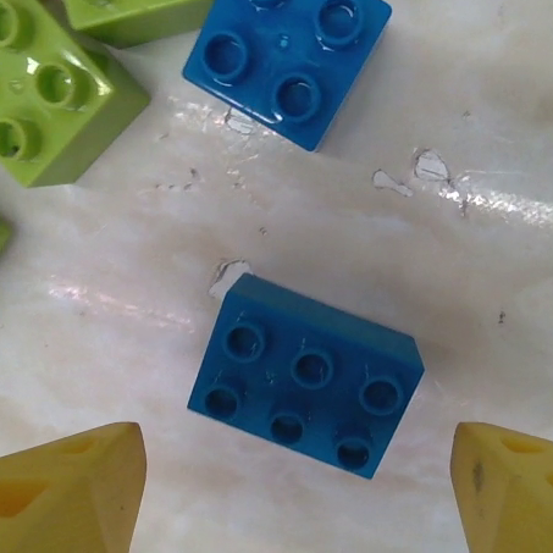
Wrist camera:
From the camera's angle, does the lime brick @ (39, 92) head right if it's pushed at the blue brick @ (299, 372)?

yes

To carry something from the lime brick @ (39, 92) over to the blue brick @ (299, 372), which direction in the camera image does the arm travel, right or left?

right

